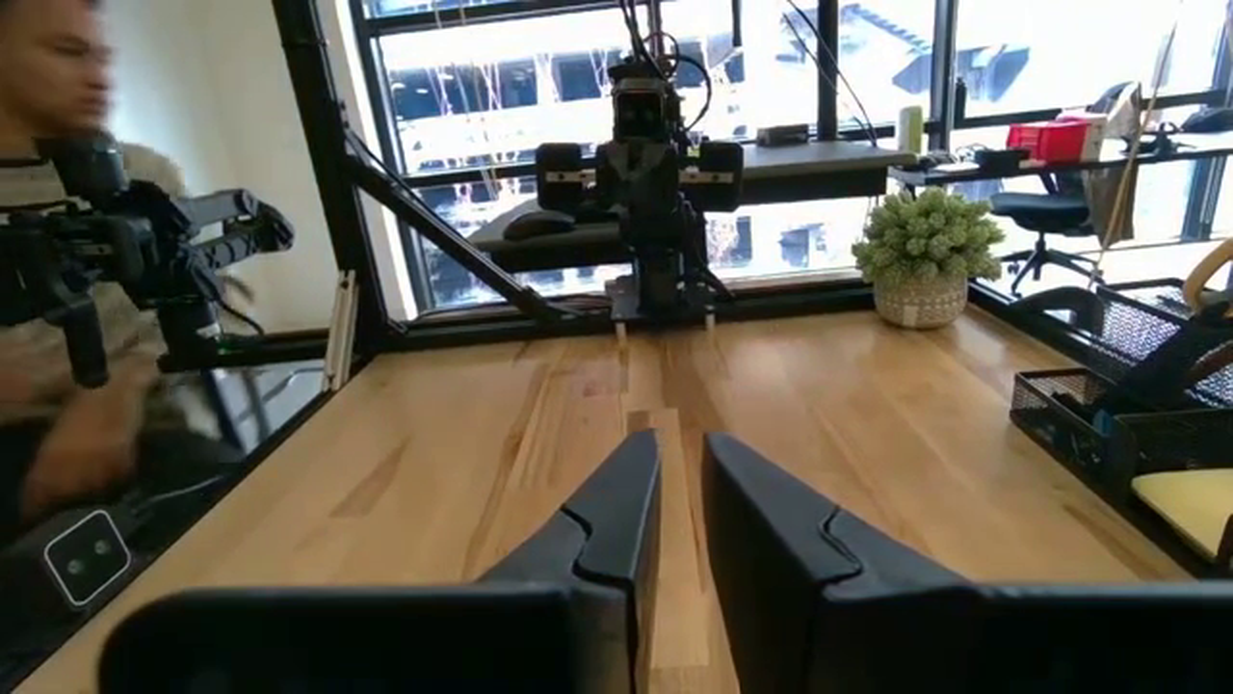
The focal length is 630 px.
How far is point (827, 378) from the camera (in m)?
0.58
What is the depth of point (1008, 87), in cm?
319.0
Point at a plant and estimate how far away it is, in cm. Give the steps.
Pixel: (931, 234)
Edges: (924, 191), (929, 278)
Size in pixels = √((929 - 924)² + (278 - 191)²) = 87 px
Actual size ≈ 9.2 cm
Distance = focal length × actual size / size in pixels = 630 × 9.2 / 87 = 66.6 cm
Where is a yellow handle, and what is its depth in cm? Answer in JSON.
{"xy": [1191, 295], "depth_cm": 40.4}
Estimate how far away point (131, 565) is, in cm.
39.5
